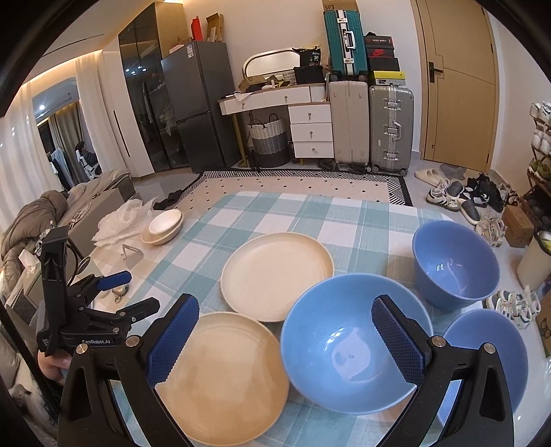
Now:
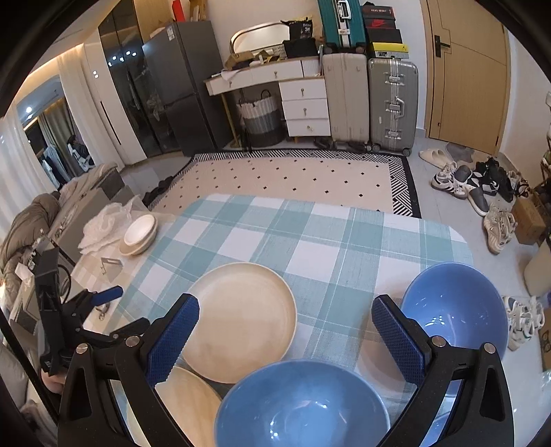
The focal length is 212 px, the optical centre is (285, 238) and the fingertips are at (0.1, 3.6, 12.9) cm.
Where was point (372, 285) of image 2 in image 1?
[386, 249]
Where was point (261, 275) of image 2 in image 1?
[299, 242]
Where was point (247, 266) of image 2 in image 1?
[286, 235]
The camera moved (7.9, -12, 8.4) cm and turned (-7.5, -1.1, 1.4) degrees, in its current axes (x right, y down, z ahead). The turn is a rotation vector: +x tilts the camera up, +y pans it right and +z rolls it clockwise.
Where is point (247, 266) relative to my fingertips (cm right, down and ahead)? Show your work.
Match in image 1: (286, 235)
Lens distortion: small
With the camera's turn undone = (286, 235) rotated by (7.5, 1.1, -1.4) degrees = (290, 207)
Parallax in y = 207 − 266 = -59 px
Pixels from centre = 207 − 238 = -31 px
Depth = (focal length × move down − pixels from centre × move ahead) ÷ parallax = (212 × (-12) − (-31) × 8.4) ÷ (-59) = (-2544 − (-260.4)) ÷ (-59) = -2283.6 ÷ (-59) = 38.7 cm
Right of the camera ≈ -7.0 cm
Down from the camera ≈ 5.4 cm
Offset = (right, down, depth) − fingertips = (-7.0, 5.4, 38.7) − (0.1, 3.6, 12.9) = (-7.1, 1.8, 25.8) cm
Between the fingers? no
